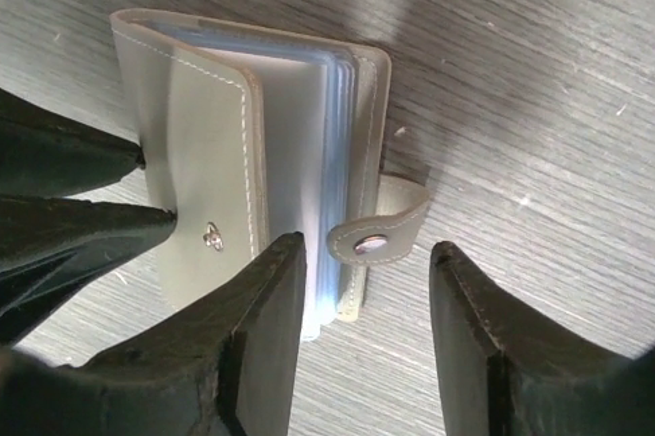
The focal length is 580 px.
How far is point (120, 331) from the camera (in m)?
0.254
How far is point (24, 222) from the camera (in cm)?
12.1
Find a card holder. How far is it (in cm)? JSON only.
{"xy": [258, 101], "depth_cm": 13.0}
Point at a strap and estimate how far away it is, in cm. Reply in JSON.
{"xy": [369, 240], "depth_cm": 15.8}
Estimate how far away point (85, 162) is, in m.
0.167
